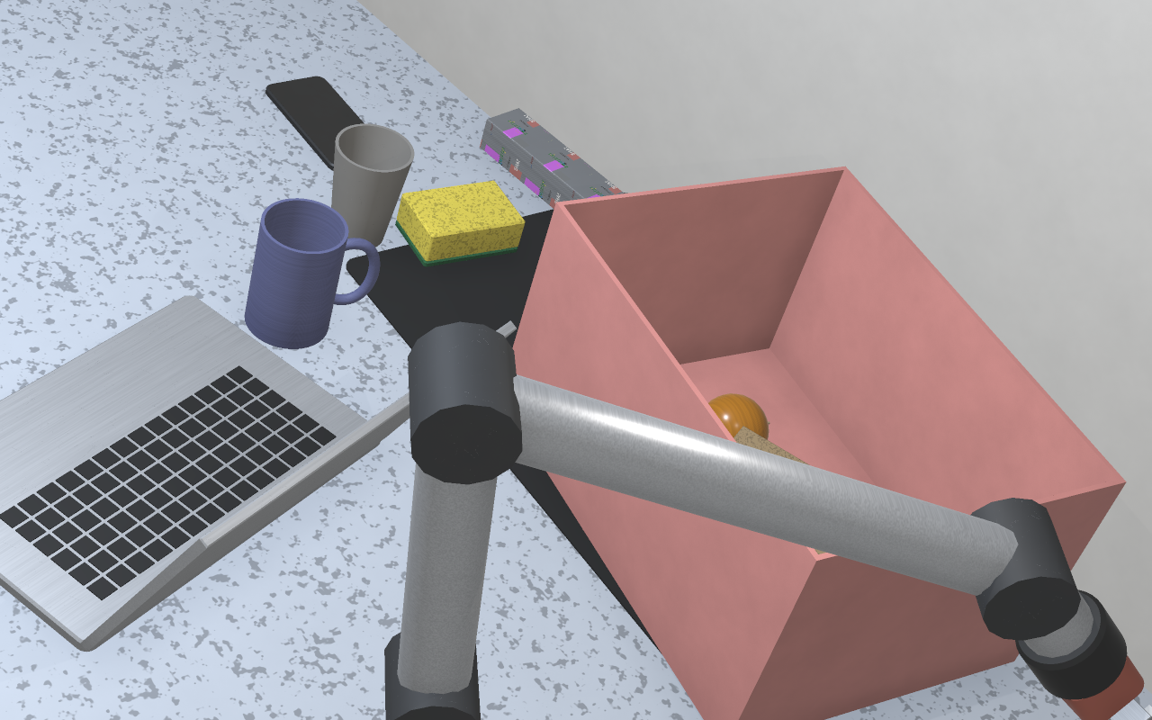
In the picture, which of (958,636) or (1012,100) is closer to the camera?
(958,636)

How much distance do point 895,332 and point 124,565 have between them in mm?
686

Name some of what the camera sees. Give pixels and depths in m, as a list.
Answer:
- cup [369,177]: 1.703 m
- mug [298,277]: 1.592 m

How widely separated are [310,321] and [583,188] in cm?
36.3

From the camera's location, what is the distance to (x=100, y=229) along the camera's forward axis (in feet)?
5.586

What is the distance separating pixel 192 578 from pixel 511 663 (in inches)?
9.96

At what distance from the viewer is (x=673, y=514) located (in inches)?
56.68

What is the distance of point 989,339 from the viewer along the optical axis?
1537 mm

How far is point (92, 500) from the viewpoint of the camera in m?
1.445

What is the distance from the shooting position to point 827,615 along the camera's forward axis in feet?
4.439

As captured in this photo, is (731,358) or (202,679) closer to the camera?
(202,679)

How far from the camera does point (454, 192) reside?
180.6 centimetres

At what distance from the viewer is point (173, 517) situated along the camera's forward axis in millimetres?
1452

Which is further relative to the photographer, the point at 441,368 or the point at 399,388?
the point at 399,388

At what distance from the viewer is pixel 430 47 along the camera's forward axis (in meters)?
2.593

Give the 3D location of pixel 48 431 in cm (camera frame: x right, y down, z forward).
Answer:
(-42.0, 5.7, 148.8)

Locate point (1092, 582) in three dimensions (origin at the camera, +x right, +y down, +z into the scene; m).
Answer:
(0.565, 0.244, 2.047)
